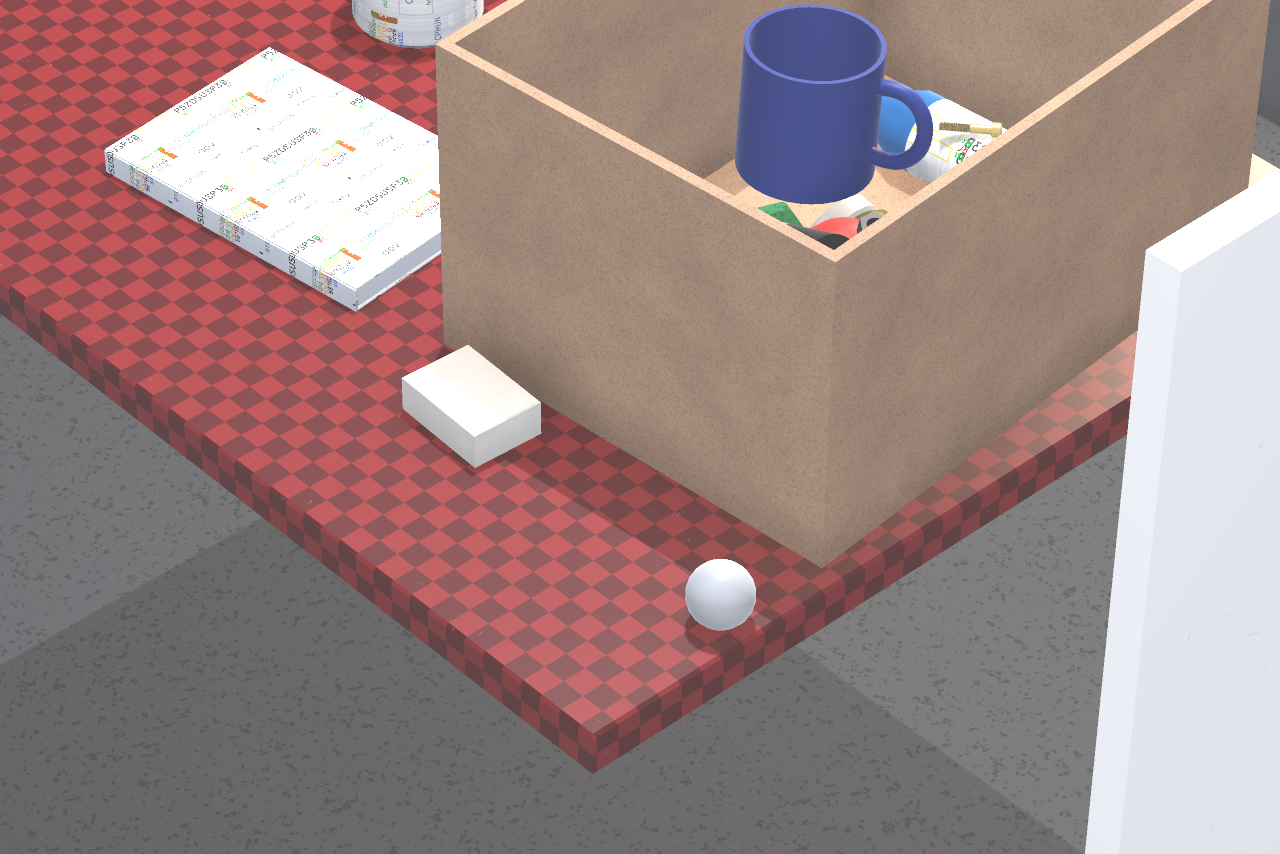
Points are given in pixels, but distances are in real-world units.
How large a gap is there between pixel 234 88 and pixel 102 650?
79.6 cm

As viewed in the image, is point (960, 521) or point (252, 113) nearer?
point (960, 521)

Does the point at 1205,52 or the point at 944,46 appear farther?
the point at 944,46

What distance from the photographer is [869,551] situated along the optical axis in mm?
2509

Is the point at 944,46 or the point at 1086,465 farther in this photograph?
the point at 1086,465

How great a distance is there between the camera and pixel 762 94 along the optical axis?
2.570 metres

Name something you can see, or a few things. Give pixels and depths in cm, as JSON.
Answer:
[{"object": "ball", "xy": [720, 594], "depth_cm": 243.1}, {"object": "box", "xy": [471, 406], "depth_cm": 256.7}]

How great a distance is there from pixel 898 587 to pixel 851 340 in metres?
1.167

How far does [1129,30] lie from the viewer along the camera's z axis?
2688 millimetres

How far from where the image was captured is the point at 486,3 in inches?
115.32

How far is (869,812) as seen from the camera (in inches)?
132.28

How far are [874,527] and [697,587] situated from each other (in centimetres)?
13.8

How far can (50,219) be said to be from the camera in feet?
9.004

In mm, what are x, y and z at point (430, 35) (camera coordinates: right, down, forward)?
(-137, -256, 2876)

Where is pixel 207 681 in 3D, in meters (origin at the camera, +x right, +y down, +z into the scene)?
(-0.341, 0.201, 3.467)

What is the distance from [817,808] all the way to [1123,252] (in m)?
0.867

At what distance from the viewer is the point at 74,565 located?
11.718ft

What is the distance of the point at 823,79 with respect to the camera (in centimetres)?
264.4
